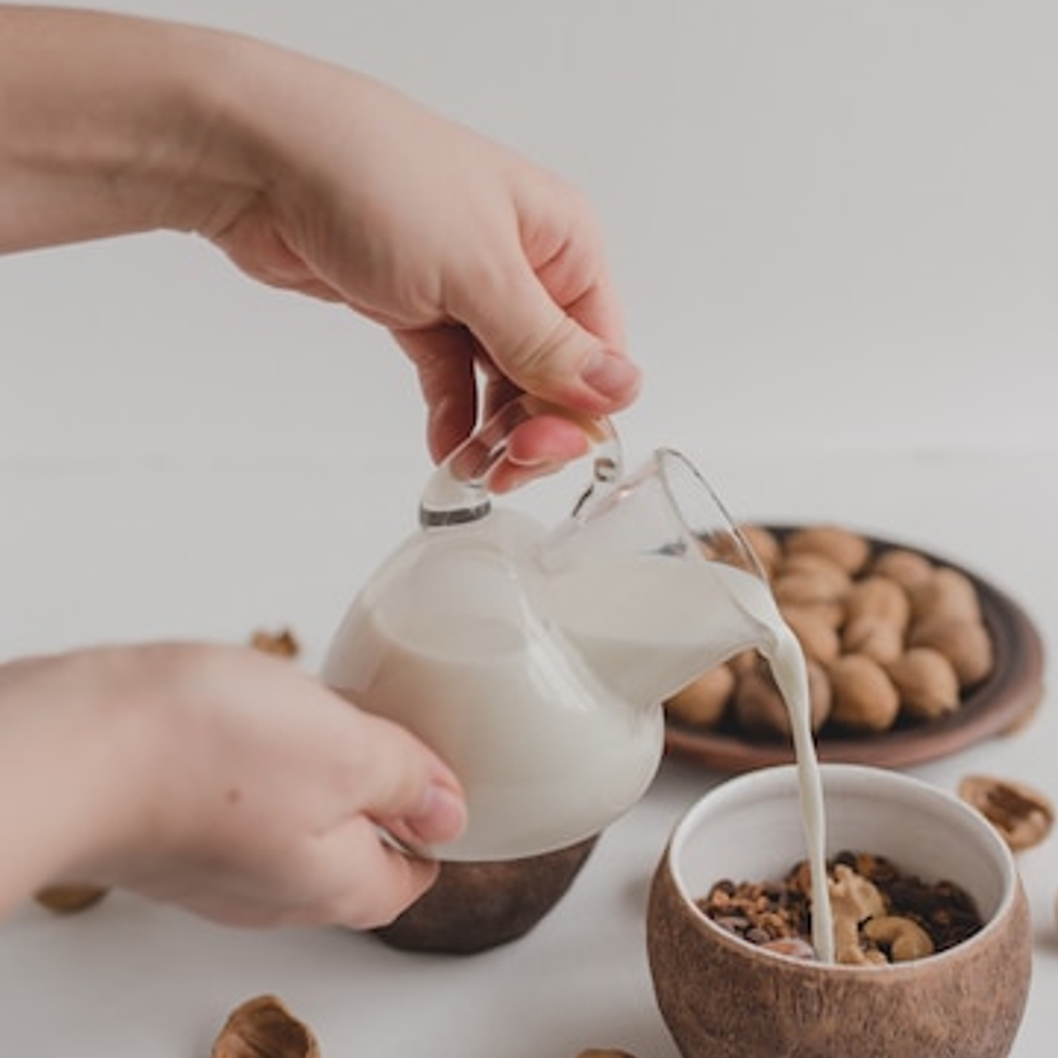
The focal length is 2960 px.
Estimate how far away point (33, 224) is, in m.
1.055
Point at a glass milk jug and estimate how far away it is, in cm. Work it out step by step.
Position in the image: (548, 633)
Edge pixels: (436, 750), (706, 486)
Size in pixels = sqrt((706 - 436)^2 + (750 - 486)^2) = 378 px
Physical size: about 12.2 cm
Depth = focal length * physical size / size in pixels = 2960 * 12.2 / 378 = 95.5 cm
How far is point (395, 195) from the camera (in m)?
1.017
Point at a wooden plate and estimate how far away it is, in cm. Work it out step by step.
Position in the image: (906, 736)
Edge pixels: (674, 756), (1041, 653)
Size in pixels = sqrt((1041 - 674)^2 + (756 - 653)^2) = 381 px
Physical size: about 15.7 cm
Depth = focal length * physical size / size in pixels = 2960 * 15.7 / 381 = 122.0 cm
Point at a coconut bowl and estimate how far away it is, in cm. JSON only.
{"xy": [839, 1012], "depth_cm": 94.4}
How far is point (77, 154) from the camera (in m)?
1.036
